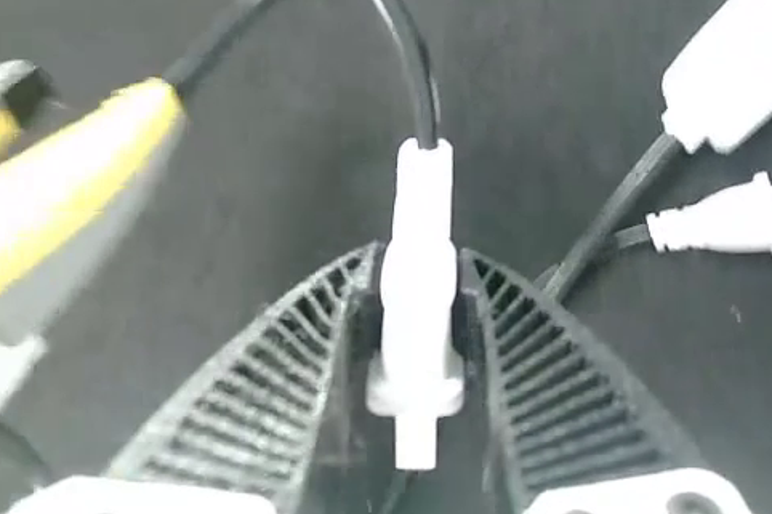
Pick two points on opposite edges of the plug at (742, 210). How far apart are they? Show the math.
Actual size ≈ 2.1 cm
Opposite edges: (740, 251), (744, 184)
Size in pixels = √((744 − 740)² + (251 − 184)²) = 67 px
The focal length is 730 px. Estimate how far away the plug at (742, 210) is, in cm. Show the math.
Distance = focal length × actual size ÷ size in pixels = 730 × 2.1 ÷ 67 = 22.9 cm
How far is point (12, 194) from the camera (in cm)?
15.5
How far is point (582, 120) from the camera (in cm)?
24.6
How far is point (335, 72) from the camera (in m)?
0.272
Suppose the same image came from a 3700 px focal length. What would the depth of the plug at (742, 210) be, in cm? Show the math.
Distance = focal length × actual size ÷ size in pixels = 3700 × 2.1 ÷ 67 = 116.0 cm
